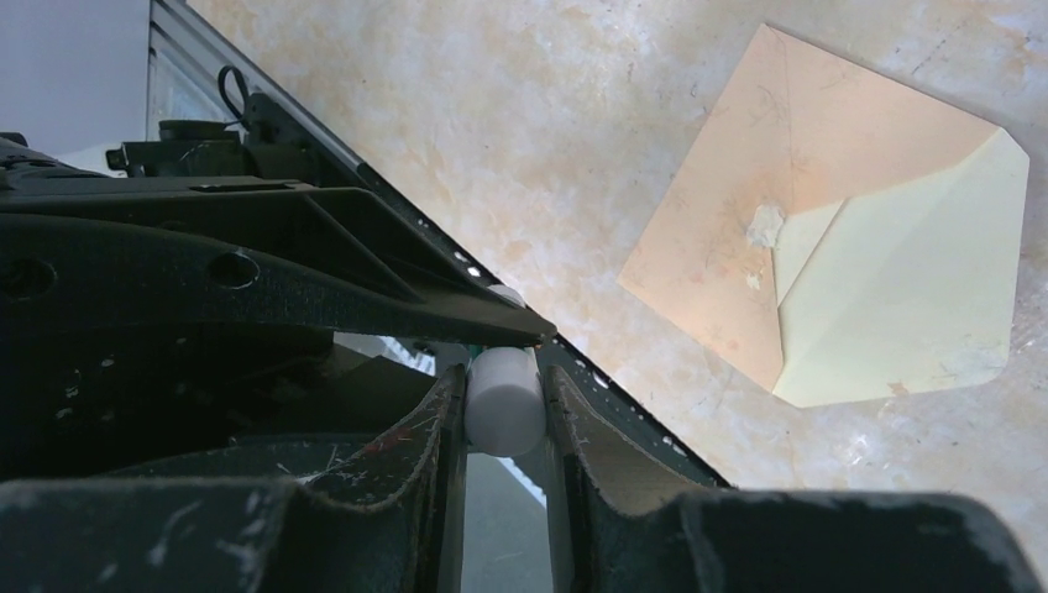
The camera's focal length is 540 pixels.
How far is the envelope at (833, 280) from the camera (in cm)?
26.0
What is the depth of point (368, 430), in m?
0.14
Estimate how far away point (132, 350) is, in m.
0.12
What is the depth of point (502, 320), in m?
0.14
